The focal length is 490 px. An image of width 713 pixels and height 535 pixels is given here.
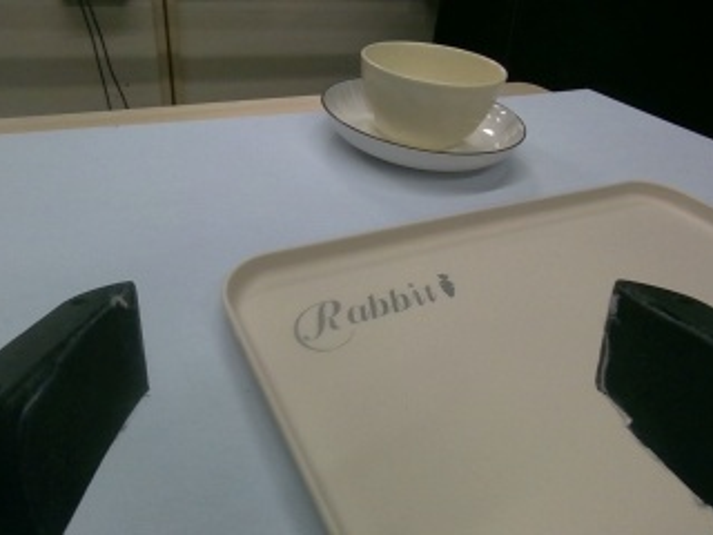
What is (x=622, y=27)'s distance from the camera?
0.978 metres

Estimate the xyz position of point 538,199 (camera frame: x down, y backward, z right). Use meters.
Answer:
(-0.049, -0.360, 0.130)

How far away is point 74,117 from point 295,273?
0.356 metres

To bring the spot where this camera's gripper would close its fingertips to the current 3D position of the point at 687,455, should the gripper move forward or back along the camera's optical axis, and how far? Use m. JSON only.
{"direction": "back", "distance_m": 0.036}

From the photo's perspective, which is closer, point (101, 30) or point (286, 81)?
point (101, 30)

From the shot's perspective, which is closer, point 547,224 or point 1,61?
point 547,224

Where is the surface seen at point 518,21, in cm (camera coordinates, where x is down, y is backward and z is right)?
(-60.0, -120.3, 39.1)

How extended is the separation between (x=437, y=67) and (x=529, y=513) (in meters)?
0.387

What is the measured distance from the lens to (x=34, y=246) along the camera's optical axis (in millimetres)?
266

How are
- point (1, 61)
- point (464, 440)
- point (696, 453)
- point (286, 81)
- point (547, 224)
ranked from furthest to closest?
1. point (286, 81)
2. point (1, 61)
3. point (547, 224)
4. point (464, 440)
5. point (696, 453)

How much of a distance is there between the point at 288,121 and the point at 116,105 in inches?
46.47

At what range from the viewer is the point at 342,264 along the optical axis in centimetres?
28.6

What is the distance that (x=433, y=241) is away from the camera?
1.043ft

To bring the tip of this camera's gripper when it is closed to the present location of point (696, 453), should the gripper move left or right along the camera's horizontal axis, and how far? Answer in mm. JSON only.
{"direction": "right", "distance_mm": 50}

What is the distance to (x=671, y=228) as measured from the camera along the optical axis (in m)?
0.382

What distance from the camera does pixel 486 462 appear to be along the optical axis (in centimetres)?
19.9

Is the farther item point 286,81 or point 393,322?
point 286,81

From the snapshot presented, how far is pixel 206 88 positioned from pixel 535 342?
1.493m

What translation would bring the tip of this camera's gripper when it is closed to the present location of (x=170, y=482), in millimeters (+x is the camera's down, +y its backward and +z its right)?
(72, -59, -70)

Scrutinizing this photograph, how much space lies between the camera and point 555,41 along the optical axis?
1.115 metres

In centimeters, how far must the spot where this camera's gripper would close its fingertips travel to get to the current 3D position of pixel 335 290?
15.3

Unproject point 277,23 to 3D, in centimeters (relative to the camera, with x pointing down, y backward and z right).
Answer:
(-75.8, -148.4, -24.7)

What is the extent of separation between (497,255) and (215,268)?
0.177 metres

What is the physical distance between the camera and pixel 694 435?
0.076m

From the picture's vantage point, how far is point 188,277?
0.264m

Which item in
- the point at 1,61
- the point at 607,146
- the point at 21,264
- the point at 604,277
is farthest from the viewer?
the point at 1,61

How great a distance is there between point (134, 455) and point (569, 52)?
1193 millimetres
